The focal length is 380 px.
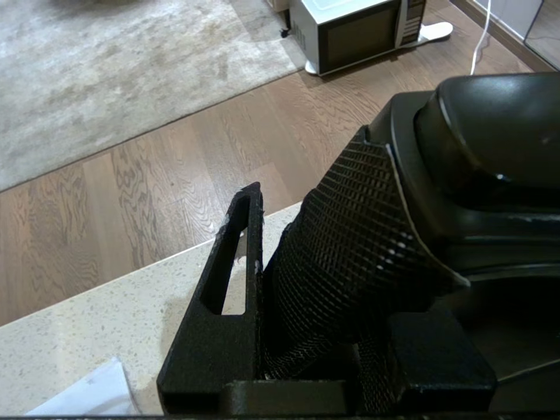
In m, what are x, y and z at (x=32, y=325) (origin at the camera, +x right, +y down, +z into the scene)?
(-0.254, 0.119, 0.378)

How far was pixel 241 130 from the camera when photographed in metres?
1.662

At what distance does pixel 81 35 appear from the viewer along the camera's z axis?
2.172 meters

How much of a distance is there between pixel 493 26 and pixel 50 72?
2.232 metres

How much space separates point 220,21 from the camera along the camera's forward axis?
6.810 feet

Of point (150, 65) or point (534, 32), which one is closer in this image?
point (534, 32)

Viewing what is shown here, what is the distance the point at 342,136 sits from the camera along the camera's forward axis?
1.576 meters

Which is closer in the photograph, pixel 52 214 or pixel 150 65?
pixel 52 214

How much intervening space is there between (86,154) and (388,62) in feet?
4.734

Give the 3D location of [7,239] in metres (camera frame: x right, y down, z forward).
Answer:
(-1.120, 0.121, 1.513)

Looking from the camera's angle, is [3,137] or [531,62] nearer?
[531,62]

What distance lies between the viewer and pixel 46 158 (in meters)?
1.709

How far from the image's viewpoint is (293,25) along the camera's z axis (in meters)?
1.825

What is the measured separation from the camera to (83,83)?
1952mm

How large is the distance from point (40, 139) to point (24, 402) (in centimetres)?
177.0

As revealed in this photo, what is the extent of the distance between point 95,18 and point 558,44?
2.391 m

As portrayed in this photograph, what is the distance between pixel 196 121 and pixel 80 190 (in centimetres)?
58.4

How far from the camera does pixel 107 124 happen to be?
70.09 inches

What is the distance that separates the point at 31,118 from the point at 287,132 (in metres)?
1.307

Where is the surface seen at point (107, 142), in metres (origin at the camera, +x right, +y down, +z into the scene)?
(-0.796, -0.314, 1.722)

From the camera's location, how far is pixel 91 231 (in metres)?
1.486
